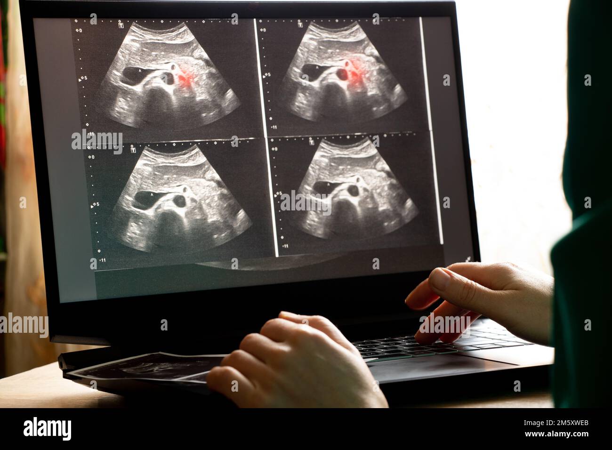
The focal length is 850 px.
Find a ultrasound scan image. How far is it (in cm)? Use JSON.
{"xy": [154, 367], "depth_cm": 58.2}
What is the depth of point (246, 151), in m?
0.71
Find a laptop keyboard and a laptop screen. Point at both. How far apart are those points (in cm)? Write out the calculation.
Laptop keyboard: pixel (438, 347), depth: about 62.9 cm
Laptop screen: pixel (249, 152), depth: about 71.0 cm
Offset in the image plane: about 21.0 cm
Depth offset = 71.0 - 62.9 = 8.1 cm
Total distance = sqrt(offset in the image plane^2 + depth offset^2) = sqrt(21.0^2 + 8.1^2) = 22.5 cm
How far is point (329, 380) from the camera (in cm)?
50.9
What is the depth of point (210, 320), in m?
0.69
